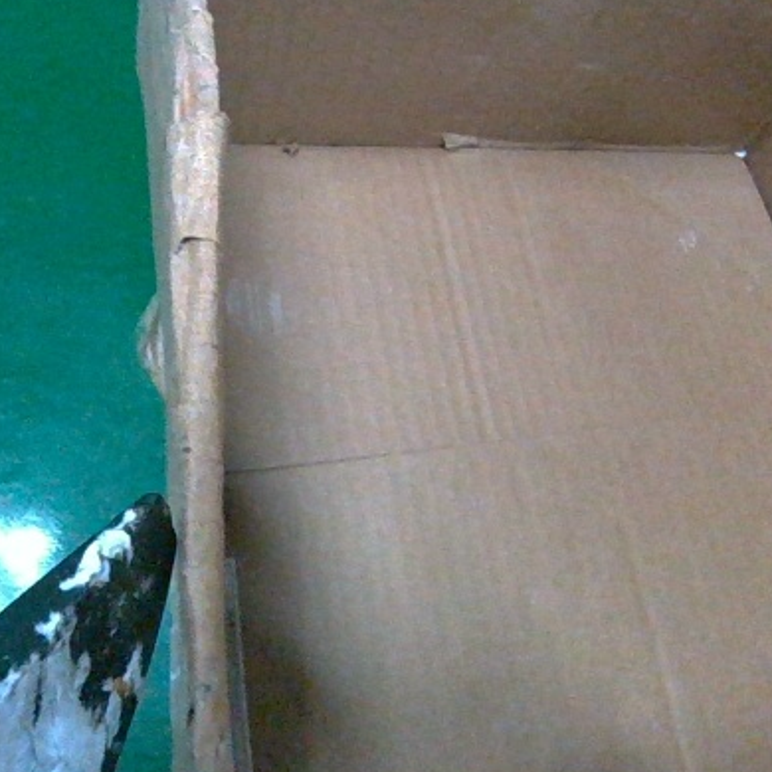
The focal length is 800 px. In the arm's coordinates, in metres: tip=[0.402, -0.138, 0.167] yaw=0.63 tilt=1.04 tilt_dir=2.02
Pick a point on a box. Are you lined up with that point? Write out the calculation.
Box: pixel (642, 147)
Spot straight below the gripper: (307, 668)
Gap right in the image ~ 0.157 m
Gap up in the image ~ 0.251 m
Image right, in the arm's axes = (cos(yaw), sin(yaw)) = (cos(0.63), sin(0.63)) = (0.808, 0.589)
Image up, in the arm's axes = (-sin(yaw), cos(yaw)) = (-0.589, 0.808)
Move = gap right * image right + gap up * image up = 0.157 * (0.808, 0.589) + 0.251 * (-0.589, 0.808) = (-0.021, 0.295) m
Goal = tip + move = (0.402, -0.138) + (-0.021, 0.295) = (0.381, 0.157) m
Length of the move = sqrt((-0.021)**2 + 0.295**2) = 0.296 m
Lined up (within 0.02 m)? 0.296 >= 0.02, so no
